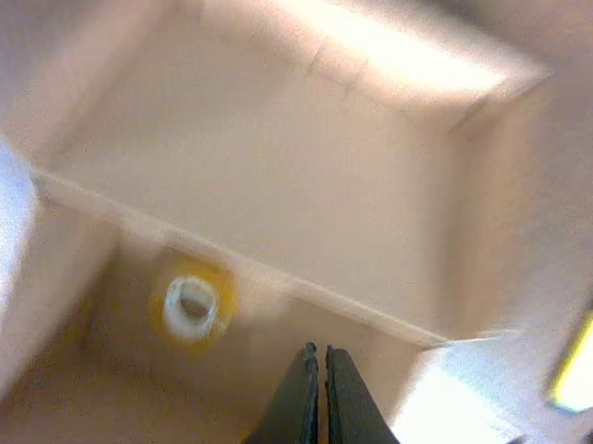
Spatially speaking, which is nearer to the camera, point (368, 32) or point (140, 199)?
point (140, 199)

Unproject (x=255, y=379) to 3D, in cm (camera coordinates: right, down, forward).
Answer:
(-2.9, 11.0, 28.4)

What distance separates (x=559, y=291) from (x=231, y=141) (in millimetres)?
243

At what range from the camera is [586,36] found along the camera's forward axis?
0.763 ft

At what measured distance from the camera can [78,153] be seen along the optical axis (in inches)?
6.44

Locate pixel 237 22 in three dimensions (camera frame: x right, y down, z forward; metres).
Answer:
(-0.029, -0.099, 0.201)

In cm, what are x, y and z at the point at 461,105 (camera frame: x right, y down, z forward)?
(9.3, -6.6, 21.8)

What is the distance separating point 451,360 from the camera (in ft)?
0.911

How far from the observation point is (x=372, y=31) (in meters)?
0.202

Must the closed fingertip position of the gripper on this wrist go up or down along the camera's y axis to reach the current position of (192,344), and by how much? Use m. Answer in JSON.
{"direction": "down", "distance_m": 0.050}

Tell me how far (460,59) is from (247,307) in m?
0.199

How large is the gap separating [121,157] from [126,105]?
25mm

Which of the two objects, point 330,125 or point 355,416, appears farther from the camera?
point 330,125

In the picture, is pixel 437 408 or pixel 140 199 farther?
pixel 437 408

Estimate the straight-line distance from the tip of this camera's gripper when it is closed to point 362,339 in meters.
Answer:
0.193

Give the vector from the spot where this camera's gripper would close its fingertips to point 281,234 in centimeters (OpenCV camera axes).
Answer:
(-1.3, -2.9, 7.5)

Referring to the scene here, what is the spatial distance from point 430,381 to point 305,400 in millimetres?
249

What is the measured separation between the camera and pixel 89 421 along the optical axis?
0.745 feet

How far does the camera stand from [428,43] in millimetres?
197

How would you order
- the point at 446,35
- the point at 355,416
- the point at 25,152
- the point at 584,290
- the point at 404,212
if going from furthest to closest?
the point at 584,290 > the point at 446,35 > the point at 404,212 > the point at 25,152 > the point at 355,416

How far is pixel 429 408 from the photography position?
11.24 inches

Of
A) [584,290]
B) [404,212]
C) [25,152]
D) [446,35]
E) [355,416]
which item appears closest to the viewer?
[355,416]

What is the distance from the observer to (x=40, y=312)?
0.698 ft

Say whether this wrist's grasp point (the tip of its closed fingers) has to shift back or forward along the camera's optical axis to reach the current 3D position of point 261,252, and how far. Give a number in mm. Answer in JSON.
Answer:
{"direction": "forward", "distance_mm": 71}

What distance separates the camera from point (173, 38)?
7.48 inches

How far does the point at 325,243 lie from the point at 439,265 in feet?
0.177

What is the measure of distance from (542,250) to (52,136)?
285 mm
